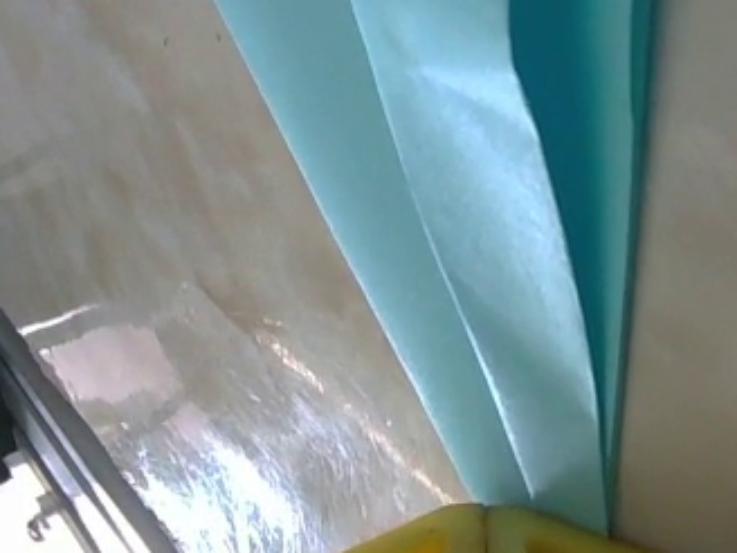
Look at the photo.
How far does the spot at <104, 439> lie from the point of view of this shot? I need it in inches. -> roughly 9.1 in
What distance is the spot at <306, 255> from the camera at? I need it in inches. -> roughly 4.4 in
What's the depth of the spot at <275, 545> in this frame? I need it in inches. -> roughly 6.1 in
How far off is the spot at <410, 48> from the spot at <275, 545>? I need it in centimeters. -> roughly 10.5 cm
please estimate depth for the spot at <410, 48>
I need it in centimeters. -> roughly 7.6 cm
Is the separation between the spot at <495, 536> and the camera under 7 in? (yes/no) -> yes
